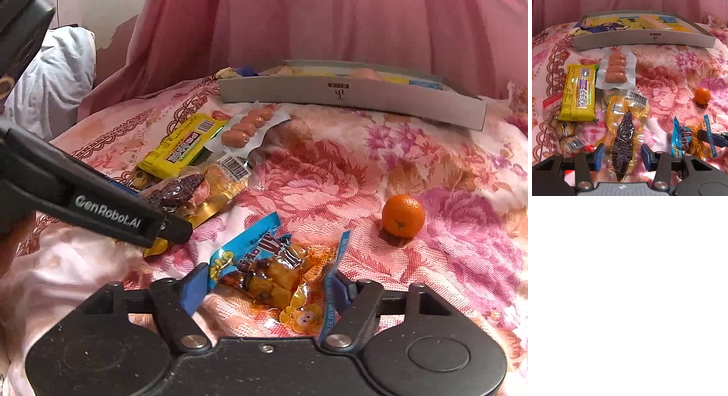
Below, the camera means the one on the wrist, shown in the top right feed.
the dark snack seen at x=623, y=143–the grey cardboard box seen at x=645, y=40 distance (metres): 0.217
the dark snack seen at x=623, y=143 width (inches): 0.9
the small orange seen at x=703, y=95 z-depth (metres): 0.222
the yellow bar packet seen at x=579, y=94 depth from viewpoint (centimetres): 19.2
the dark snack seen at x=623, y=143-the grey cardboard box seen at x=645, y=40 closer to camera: dark snack
